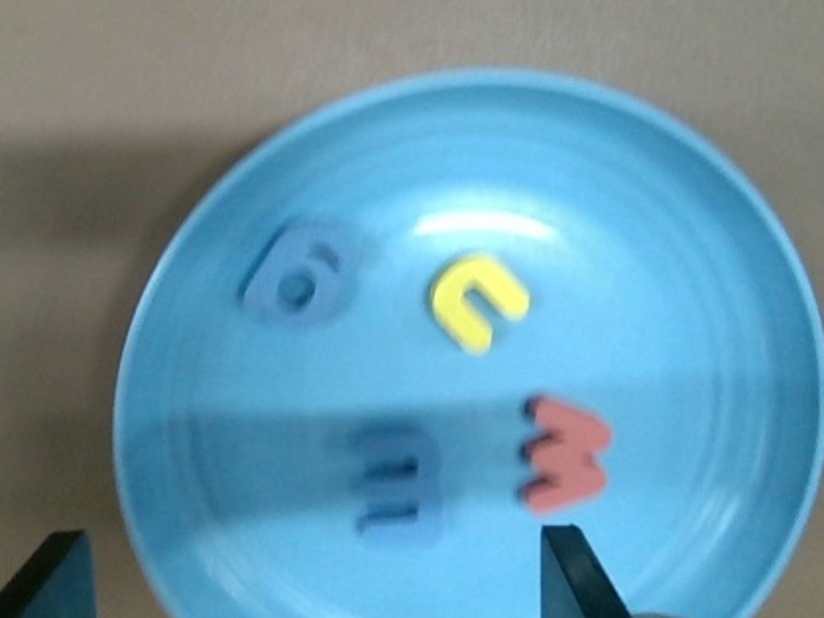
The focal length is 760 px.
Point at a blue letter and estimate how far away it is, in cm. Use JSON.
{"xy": [301, 274], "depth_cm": 21.5}
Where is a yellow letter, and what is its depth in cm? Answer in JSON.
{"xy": [453, 292], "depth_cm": 21.3}
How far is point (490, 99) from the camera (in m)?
0.196
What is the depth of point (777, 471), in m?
0.218
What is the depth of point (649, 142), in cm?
20.2
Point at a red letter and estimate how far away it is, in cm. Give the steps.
Location: (567, 453)
Opposite edges: (564, 508), (569, 403)
Size in the image = √((569 - 564)² + (508 - 403)²) = 105 px
Physical size ≈ 3.2 cm
Depth = focal length × physical size / size in the image = 760 × 3.2 / 105 = 23.2 cm
